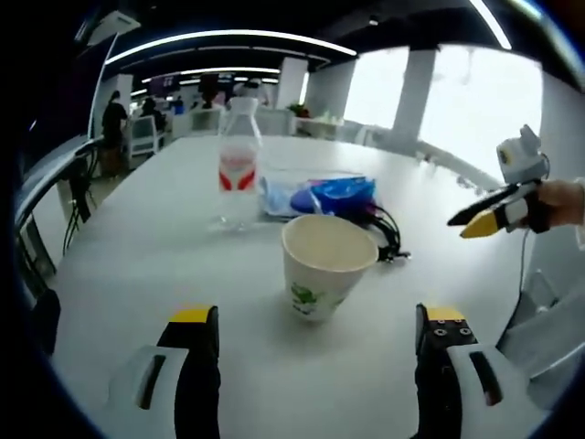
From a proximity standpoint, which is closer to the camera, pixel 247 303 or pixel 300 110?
pixel 247 303

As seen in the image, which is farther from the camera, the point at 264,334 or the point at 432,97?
the point at 432,97

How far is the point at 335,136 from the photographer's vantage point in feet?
9.514

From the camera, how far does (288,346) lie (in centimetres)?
14.4

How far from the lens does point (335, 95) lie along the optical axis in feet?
14.240

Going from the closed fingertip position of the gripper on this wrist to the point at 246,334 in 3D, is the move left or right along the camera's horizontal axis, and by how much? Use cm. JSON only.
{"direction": "left", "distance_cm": 5.6}

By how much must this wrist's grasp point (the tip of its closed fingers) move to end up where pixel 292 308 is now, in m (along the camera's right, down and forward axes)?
(-0.015, 0.025, 0.040)

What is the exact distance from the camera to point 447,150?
2018 mm

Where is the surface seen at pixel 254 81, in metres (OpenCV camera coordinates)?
(-0.761, -1.900, 1.976)

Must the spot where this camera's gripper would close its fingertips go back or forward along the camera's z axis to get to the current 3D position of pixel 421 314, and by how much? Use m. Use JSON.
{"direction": "back", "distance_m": 0.035}

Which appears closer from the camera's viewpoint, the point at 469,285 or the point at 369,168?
the point at 469,285

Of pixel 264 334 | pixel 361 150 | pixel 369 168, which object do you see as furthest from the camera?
pixel 361 150

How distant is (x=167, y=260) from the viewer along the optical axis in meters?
0.190

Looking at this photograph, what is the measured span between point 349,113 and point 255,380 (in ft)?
15.781

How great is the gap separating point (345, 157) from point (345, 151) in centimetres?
15.2

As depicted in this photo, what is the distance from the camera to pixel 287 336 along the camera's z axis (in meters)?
0.152

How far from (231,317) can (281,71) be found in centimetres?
620.0

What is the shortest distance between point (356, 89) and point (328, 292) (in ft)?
15.659

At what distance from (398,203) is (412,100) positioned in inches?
120.50

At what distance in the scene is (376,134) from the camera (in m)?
2.815

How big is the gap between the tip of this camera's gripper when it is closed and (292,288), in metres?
0.028

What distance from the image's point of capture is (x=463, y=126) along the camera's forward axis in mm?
1678

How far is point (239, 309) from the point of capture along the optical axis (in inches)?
6.52

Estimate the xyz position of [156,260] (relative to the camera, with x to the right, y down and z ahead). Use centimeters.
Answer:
(-19.5, 4.4, 18.3)

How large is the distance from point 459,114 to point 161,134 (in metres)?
4.066

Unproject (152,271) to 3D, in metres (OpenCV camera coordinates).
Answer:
(-0.191, 0.055, 0.169)

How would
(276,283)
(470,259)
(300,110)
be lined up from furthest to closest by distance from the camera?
(300,110) > (470,259) > (276,283)
